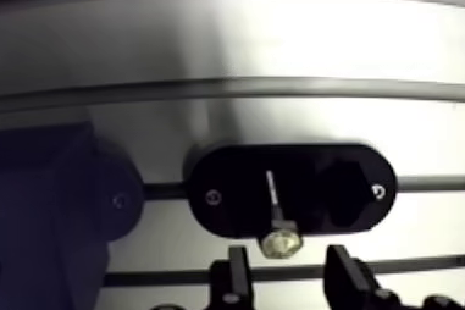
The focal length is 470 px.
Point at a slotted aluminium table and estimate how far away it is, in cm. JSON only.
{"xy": [180, 40], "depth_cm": 20.0}
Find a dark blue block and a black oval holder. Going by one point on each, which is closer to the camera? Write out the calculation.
Dark blue block: at (20, 192), depth: about 15.6 cm
Black oval holder: at (343, 192), depth: about 19.6 cm
Comparison: 15.6 < 19.6
Closer to the camera: dark blue block
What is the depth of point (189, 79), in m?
0.209
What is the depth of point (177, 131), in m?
0.218
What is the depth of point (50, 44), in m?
0.199
